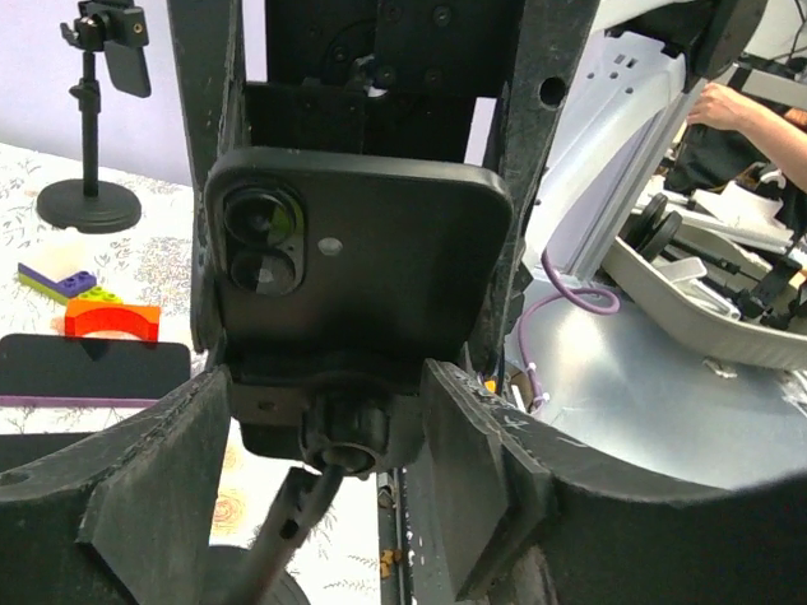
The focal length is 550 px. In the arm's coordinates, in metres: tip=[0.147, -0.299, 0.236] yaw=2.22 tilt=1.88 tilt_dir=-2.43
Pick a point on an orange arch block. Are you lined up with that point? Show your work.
Orange arch block: at (92, 317)
Going straight down, the gripper lands at: (324, 374)
Gap right in the image ~ -0.162 m
Gap up in the image ~ 0.270 m
Image right, in the arm's axes = (cos(yaw), sin(yaw)) = (cos(2.22), sin(2.22)) = (-0.605, 0.797)
Image up, in the arm's axes = (-sin(yaw), cos(yaw)) = (-0.797, -0.605)
Move = gap right * image right + gap up * image up = -0.162 * (-0.605, 0.797) + 0.270 * (-0.797, -0.605) = (-0.117, -0.292) m
New position = tip + move = (0.147, -0.299) + (-0.117, -0.292) = (0.030, -0.591) m
Length of the move = sqrt((-0.117)**2 + (-0.292)**2) = 0.315 m
Lined up (within 0.02 m)? 0.315 >= 0.02, so no
